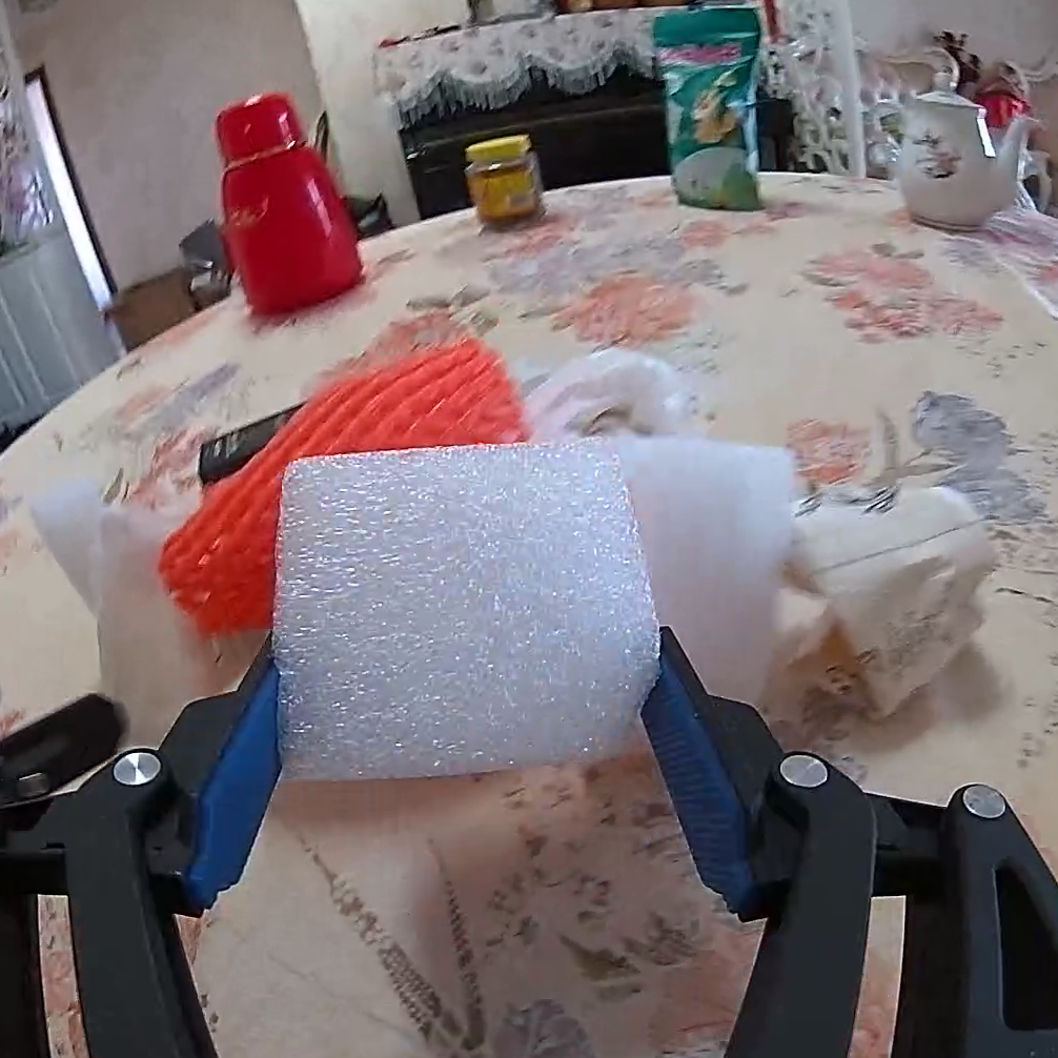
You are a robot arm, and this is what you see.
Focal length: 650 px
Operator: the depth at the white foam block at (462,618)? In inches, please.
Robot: 4.6 inches
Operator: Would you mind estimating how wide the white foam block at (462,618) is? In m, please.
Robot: 0.070 metres
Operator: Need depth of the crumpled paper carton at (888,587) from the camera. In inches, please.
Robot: 5.8 inches
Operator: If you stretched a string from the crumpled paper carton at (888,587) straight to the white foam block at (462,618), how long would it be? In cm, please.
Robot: 11.7 centimetres
